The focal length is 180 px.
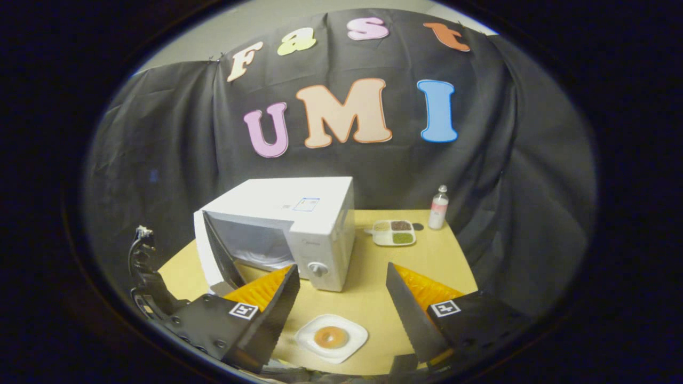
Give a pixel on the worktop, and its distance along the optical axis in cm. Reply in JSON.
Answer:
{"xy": [373, 278], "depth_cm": 43.3}

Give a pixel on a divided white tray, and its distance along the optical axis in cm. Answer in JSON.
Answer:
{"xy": [394, 233], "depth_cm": 59.7}

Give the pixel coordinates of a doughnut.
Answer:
[331, 337]

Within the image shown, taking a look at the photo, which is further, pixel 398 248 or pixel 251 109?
pixel 251 109

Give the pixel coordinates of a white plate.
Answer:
(353,340)

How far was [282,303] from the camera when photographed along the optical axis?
0.295 ft

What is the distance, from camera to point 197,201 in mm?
931

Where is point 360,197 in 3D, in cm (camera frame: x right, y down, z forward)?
(8.1, 0.6, 76.7)

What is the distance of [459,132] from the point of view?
52.1cm

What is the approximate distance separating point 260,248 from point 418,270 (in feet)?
1.719

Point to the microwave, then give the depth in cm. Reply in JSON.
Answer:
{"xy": [299, 226], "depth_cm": 30.6}

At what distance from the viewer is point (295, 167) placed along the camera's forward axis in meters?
0.773

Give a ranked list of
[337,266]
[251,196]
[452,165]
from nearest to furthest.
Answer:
[337,266] → [251,196] → [452,165]

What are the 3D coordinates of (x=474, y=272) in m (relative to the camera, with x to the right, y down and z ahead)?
(0.753, 0.492, 0.655)

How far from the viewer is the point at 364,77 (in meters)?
0.511

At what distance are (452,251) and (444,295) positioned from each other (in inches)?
19.71

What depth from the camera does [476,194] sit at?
61.5 centimetres

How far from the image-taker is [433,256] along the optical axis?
463 mm

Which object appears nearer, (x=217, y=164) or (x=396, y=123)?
(x=396, y=123)

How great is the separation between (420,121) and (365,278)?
0.651 metres

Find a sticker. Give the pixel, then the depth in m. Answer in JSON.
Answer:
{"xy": [304, 203], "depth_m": 0.394}

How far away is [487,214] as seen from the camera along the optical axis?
1.963 feet

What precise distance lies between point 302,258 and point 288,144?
23.47 inches
